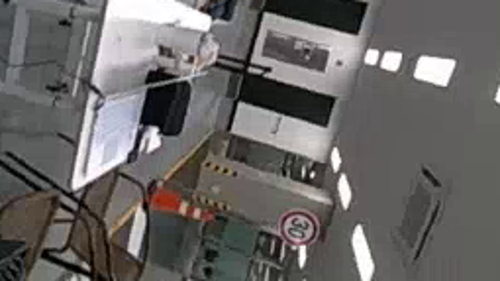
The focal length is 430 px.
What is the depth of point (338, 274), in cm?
605.0
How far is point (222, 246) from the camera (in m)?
10.058
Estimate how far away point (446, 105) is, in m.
4.199
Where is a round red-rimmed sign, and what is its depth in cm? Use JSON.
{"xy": [299, 221], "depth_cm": 483.6}
